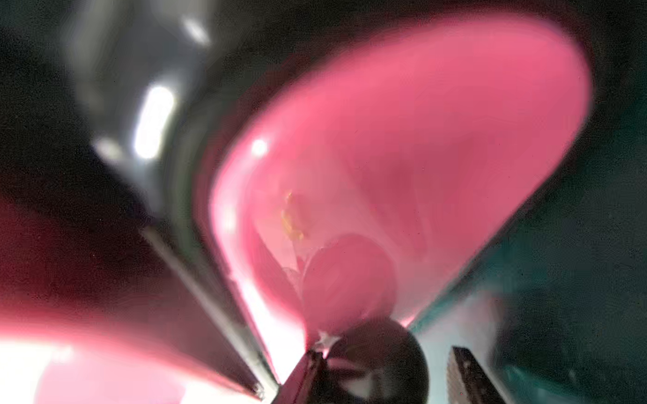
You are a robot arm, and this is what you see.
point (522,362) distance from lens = 3.0 in
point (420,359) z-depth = 3.4 in
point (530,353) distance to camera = 2.9 in
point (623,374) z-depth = 2.0 in
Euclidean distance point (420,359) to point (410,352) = 0.2 in
